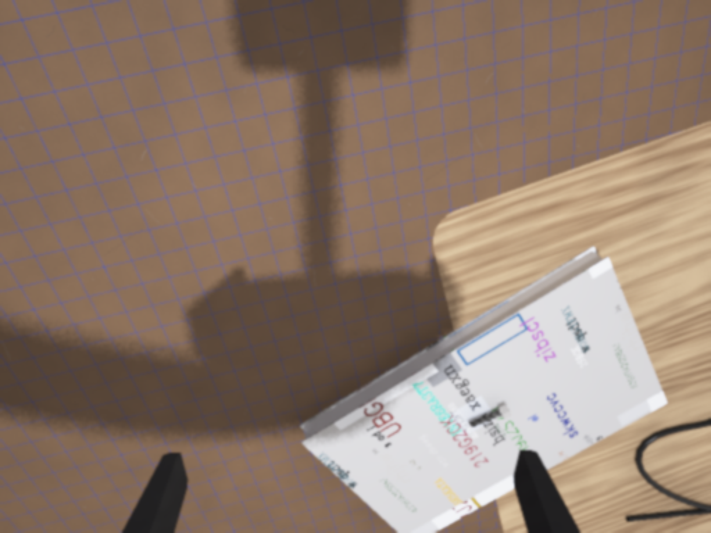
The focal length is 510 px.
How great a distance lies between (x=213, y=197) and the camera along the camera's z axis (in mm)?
238

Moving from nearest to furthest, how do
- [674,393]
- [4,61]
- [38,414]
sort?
1. [4,61]
2. [38,414]
3. [674,393]

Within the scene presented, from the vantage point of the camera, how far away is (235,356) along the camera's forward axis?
28.2 centimetres

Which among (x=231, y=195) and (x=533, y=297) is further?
(x=533, y=297)

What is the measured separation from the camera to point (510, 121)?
0.806 feet

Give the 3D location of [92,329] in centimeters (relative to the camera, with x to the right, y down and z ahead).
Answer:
(-13.5, 3.2, 26.0)

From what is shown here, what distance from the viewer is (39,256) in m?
0.24

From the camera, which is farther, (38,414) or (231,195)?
(38,414)

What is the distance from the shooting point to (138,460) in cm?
30.6

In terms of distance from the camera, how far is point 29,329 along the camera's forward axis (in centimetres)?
25.4

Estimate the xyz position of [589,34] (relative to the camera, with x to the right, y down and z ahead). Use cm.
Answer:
(10.7, -10.7, 23.3)

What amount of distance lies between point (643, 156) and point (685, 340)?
0.479 ft

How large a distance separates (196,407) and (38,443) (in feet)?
0.29

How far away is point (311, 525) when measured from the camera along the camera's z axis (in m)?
0.36

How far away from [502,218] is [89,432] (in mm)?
260

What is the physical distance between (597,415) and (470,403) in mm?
96

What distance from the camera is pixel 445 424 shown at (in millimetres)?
315
